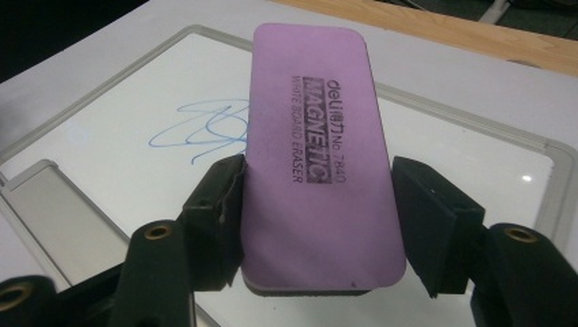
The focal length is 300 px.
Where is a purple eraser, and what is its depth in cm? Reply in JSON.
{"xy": [322, 235], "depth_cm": 8.5}
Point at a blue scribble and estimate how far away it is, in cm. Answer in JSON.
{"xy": [213, 130], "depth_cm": 28.8}
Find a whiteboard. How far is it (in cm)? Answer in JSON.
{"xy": [135, 143], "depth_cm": 29.1}
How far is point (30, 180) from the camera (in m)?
0.270
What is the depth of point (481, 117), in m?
0.255
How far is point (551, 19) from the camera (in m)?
1.320
